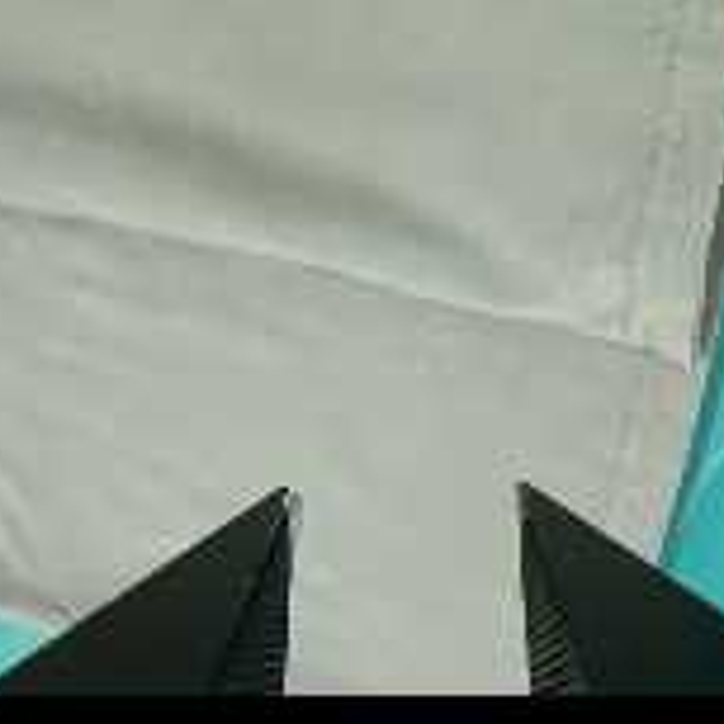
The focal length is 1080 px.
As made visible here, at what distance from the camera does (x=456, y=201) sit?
323mm

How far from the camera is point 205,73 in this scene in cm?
33.3

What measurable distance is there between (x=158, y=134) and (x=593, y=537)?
239mm

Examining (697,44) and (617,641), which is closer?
(617,641)

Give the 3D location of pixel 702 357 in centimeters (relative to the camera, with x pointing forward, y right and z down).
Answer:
(31.7, 9.9, -0.1)

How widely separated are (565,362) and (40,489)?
214 mm

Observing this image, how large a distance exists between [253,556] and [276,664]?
27 mm

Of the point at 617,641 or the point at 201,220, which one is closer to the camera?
the point at 617,641

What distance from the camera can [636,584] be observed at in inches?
5.20

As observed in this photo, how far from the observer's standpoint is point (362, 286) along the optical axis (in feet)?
1.128

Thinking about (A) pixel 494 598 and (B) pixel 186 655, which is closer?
(B) pixel 186 655

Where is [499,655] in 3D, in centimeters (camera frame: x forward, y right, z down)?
(38.3, 4.8, 10.3)

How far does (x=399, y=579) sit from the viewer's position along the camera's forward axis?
0.384m

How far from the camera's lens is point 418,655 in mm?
395

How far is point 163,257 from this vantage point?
363 millimetres

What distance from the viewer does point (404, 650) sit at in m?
0.396

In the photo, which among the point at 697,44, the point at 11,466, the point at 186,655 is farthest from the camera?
the point at 11,466

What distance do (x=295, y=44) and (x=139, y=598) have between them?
0.232m

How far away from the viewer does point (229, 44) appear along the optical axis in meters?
0.328

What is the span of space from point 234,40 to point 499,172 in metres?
0.090

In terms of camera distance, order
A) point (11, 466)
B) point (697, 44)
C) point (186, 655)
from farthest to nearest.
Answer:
point (11, 466) > point (697, 44) > point (186, 655)

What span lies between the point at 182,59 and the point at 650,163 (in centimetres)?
14.5

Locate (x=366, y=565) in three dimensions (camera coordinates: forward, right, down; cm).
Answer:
(38.7, 0.2, 7.3)
